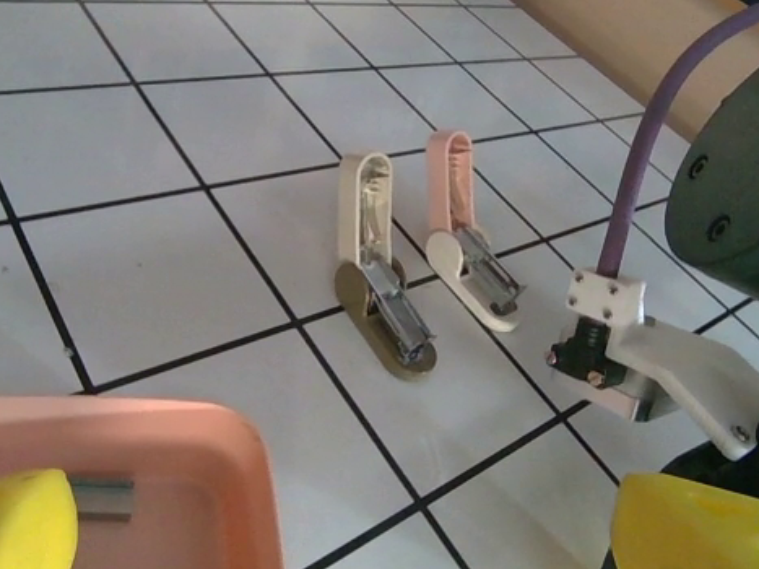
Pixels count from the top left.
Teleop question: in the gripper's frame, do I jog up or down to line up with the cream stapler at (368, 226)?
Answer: Move the gripper down.
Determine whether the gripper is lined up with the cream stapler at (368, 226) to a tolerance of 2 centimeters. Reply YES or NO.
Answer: NO
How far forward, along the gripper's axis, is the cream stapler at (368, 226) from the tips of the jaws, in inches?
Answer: 8.7 inches or so.
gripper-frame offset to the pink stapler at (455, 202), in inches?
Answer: You'd move 2.6 inches to the right, 2.1 inches down and 10.8 inches forward.
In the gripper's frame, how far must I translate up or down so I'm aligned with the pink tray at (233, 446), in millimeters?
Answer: In gripper coordinates, the vertical correction needed to align with the pink tray at (233, 446) is 82 millimeters down.
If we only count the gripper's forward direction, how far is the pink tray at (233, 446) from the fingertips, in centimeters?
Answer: Close to 10.4 centimeters.
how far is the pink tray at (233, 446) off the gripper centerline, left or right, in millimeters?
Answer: Around 37 millimeters to the left.
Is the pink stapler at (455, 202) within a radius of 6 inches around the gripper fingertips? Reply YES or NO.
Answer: NO
